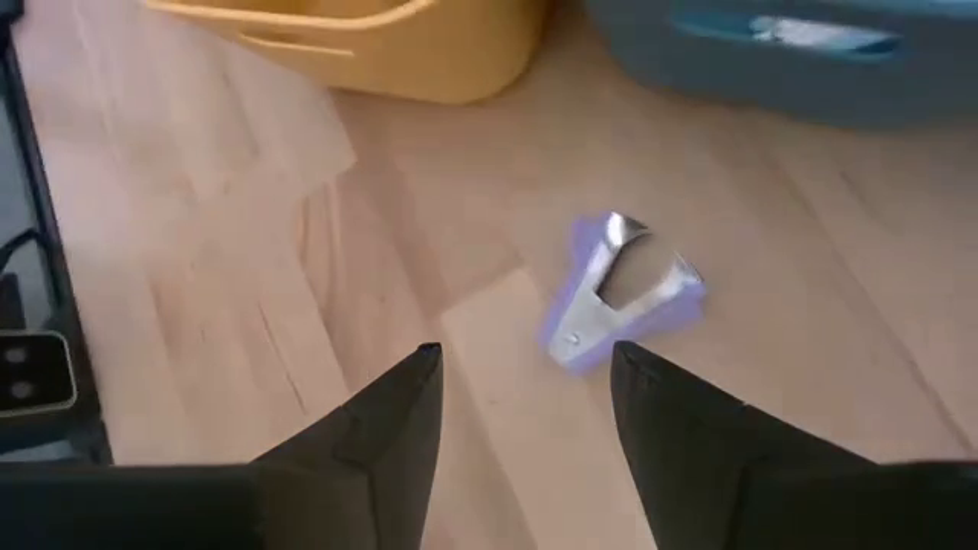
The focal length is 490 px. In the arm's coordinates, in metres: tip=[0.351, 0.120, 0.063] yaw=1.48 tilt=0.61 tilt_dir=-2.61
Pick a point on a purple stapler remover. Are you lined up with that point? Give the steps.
Purple stapler remover: at (589, 326)
Going straight down, the gripper lands at: (583, 354)
Offset right in the picture ≈ 0.002 m
Offset up in the picture ≈ 0.010 m
Picture right, in the arm's axes = (cos(yaw), sin(yaw)) = (cos(1.48), sin(1.48)) = (0.091, 0.996)
Picture up, in the arm's axes = (-sin(yaw), cos(yaw)) = (-0.996, 0.091)
Move = offset right × picture right + offset up × picture up = 0.002 × (0.091, 0.996) + 0.010 × (-0.996, 0.091) = (-0.010, 0.003) m
New position = tip + move = (0.351, 0.120) + (-0.010, 0.003) = (0.341, 0.123) m
Distance to move = √((-0.010)² + 0.003²) = 0.010 m
Lined up (within 0.02 m)? 0.010 < 0.02, so yes
